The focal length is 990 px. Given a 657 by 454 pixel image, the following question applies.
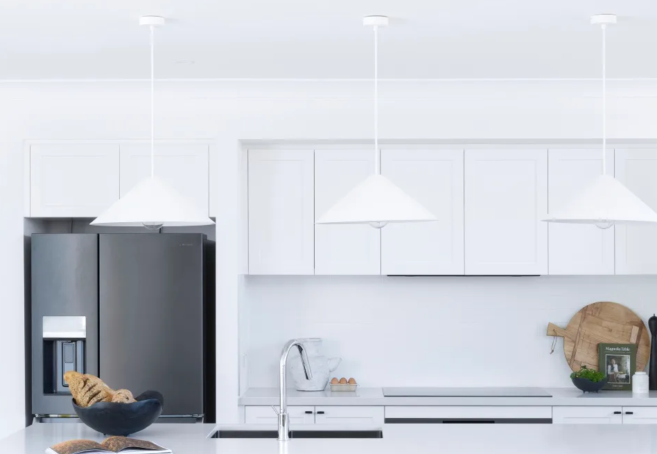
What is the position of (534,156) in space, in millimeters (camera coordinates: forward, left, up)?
(5571, -1146, 390)

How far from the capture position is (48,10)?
370 cm

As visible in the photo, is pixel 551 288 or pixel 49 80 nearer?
pixel 49 80

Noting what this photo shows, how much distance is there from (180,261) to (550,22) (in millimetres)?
2322

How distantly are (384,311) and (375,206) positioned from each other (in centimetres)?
252

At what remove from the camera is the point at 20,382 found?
5.24 m

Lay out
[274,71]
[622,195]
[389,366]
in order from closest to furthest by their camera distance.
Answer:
1. [622,195]
2. [274,71]
3. [389,366]

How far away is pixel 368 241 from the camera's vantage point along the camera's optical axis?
556 centimetres

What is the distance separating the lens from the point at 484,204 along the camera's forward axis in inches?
219

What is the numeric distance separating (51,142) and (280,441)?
249cm

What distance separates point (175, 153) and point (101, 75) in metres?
0.63

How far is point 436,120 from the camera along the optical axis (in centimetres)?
536

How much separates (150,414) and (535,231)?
2689 millimetres

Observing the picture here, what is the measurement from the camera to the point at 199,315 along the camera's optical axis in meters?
5.21

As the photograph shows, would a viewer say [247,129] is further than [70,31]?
Yes

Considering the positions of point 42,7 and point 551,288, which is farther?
point 551,288

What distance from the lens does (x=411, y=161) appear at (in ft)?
18.2

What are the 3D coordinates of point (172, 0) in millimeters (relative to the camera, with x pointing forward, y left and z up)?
(3572, 549, 792)

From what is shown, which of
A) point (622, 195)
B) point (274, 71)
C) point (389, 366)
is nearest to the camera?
point (622, 195)

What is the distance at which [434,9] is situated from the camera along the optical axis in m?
3.68

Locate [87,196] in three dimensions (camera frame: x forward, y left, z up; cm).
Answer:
(536, 129, 16)

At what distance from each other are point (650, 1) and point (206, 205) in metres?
2.61

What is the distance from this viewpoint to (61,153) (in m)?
5.37
